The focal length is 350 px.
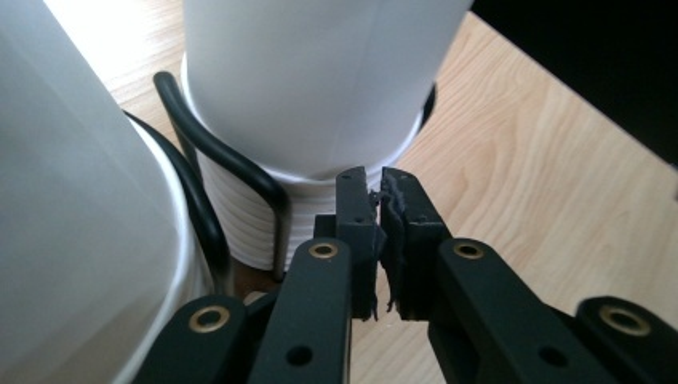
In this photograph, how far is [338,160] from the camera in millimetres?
98

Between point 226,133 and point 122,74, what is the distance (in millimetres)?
214

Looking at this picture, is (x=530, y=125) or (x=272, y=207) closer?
(x=272, y=207)

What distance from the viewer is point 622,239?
0.298m

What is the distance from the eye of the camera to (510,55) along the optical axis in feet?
1.280

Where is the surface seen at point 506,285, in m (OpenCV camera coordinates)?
(0.029, 0.016, 0.060)

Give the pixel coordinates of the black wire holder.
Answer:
[232,170]

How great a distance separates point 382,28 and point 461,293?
5.7 cm

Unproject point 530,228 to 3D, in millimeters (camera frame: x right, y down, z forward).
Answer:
(155, 29, 281)

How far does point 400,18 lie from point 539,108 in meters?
0.344

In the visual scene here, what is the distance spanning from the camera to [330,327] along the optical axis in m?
0.053

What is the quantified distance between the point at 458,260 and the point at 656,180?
405 mm

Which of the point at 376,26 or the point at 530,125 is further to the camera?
the point at 530,125

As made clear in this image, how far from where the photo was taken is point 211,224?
96 mm

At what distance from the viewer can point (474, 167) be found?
297 millimetres

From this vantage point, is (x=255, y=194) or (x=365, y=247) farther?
(x=255, y=194)

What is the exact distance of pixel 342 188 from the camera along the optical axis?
0.092 m

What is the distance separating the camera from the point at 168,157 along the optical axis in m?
0.094
